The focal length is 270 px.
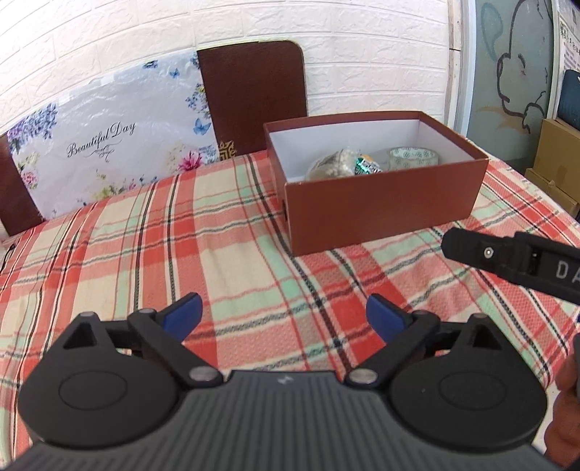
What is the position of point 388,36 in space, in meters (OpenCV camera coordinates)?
(0.253, -0.473, 0.484)

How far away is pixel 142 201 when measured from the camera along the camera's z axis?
0.440 m

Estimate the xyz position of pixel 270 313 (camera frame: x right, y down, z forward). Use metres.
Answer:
(-0.011, 0.078, 0.257)

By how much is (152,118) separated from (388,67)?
1.802 ft

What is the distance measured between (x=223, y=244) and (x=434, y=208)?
0.903 ft

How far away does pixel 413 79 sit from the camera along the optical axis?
0.569 meters

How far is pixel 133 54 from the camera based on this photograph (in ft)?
1.221

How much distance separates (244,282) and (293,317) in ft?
0.235

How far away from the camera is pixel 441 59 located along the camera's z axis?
1.789 ft

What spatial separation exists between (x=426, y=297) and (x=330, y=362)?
0.394 feet

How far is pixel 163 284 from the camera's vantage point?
0.295m

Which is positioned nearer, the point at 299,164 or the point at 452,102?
the point at 299,164

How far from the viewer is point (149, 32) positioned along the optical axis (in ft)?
1.173

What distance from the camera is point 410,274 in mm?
272

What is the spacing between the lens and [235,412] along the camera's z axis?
47 mm

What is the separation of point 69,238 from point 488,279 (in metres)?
0.641

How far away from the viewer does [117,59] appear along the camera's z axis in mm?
365

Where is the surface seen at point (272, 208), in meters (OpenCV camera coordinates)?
(-0.015, -0.036, 0.391)

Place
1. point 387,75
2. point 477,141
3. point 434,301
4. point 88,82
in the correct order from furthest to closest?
1. point 477,141
2. point 387,75
3. point 88,82
4. point 434,301

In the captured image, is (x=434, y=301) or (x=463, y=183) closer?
(x=434, y=301)

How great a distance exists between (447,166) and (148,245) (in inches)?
15.75

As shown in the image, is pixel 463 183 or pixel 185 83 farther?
pixel 185 83

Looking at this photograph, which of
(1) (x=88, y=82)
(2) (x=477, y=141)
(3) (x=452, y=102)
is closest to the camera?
(1) (x=88, y=82)
